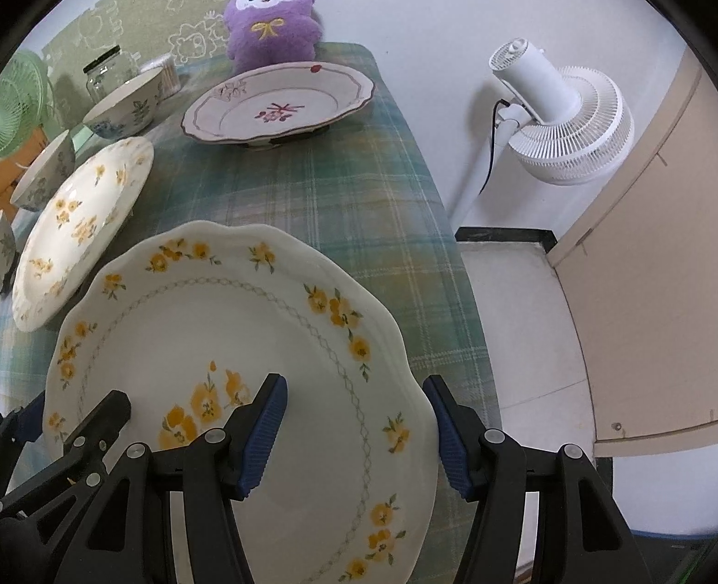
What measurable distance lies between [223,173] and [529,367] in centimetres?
103.3

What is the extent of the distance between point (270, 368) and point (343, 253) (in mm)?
74

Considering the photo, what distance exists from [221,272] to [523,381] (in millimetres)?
998

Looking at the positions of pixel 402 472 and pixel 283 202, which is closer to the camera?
pixel 402 472

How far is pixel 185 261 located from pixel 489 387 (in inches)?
6.69

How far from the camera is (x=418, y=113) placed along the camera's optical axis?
0.538m

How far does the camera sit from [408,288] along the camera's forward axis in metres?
0.151

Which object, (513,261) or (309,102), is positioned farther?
(513,261)

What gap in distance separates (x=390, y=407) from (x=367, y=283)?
0.070 m

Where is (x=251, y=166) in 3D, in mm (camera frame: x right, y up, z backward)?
(-82, 98, -194)

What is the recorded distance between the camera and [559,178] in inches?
14.33

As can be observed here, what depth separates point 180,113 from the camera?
0.252 m

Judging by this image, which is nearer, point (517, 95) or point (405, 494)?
point (405, 494)

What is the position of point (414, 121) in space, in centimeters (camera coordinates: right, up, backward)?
(12.9, 39.2, -55.7)

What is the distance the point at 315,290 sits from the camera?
0.119 metres

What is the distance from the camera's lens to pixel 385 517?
0.265 feet

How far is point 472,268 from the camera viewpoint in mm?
1006

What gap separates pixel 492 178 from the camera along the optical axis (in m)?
0.751

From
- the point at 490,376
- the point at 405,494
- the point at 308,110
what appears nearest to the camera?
the point at 405,494

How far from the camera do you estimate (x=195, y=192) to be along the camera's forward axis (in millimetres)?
183

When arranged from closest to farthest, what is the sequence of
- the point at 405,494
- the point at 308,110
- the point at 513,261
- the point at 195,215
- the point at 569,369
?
1. the point at 405,494
2. the point at 195,215
3. the point at 308,110
4. the point at 569,369
5. the point at 513,261

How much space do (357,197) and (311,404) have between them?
129 mm

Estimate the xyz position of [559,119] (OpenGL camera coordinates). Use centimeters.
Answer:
(33.9, 29.8, -32.2)
